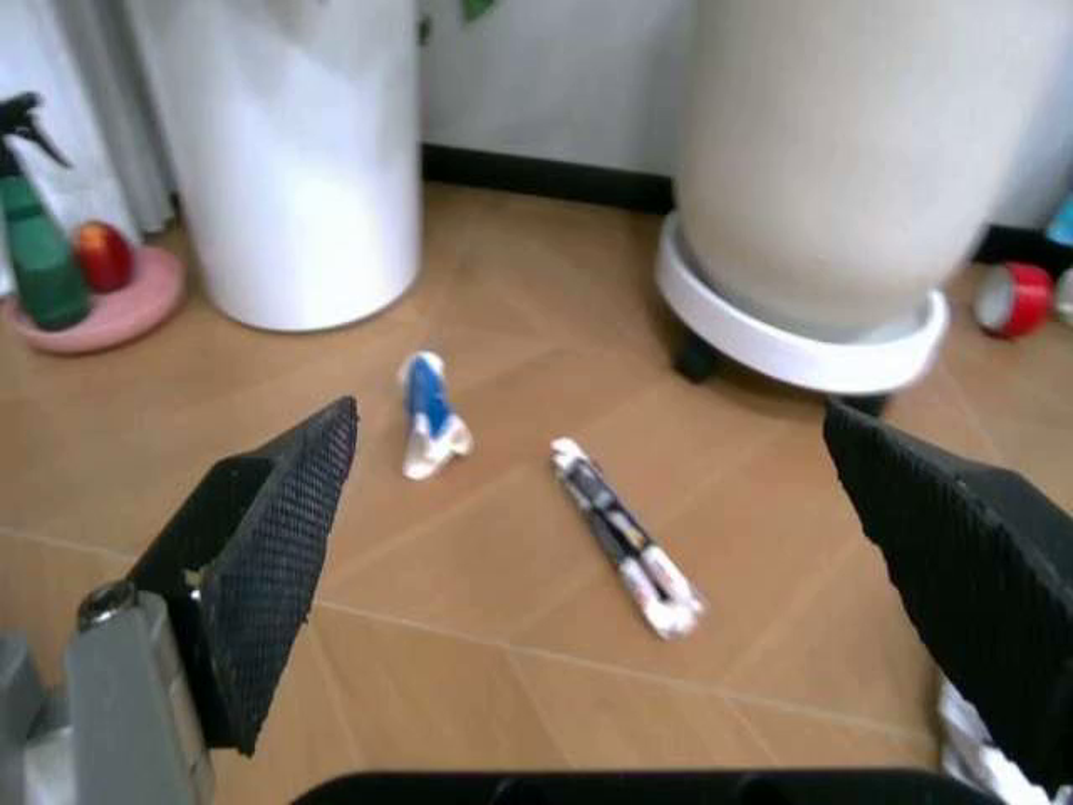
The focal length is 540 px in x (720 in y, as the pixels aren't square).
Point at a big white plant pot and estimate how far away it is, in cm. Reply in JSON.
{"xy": [285, 99], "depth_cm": 64.4}
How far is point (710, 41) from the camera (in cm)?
63.9
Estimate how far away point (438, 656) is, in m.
0.492
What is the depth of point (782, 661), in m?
0.505
